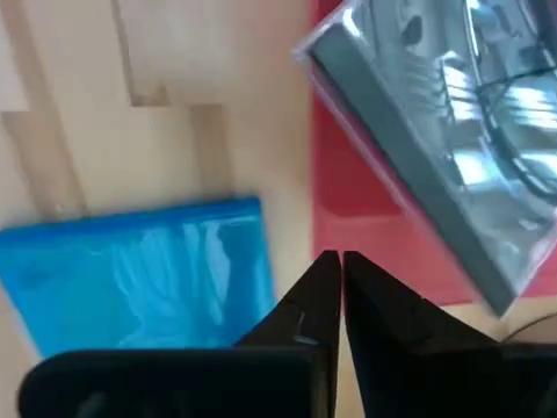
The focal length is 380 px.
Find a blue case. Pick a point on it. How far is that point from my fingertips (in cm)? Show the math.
Where the fingertips would meet: pixel (350, 273), depth: about 10.9 cm
Blue case: pixel (147, 279), depth: about 21.5 cm
Ahead = object depth - fingertip depth = 21.5 - 10.9 = 10.6 cm
Right of the fingertips: about -10.5 cm
Down from the fingertips: about 2.2 cm
Distance = sqrt(ahead^2 + right^2 + down^2) = sqrt(10.6^2 + (-10.5)^2 + 2.2^2) = 15.1 cm
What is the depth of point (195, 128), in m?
0.190
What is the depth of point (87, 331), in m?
0.224
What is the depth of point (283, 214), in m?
0.219
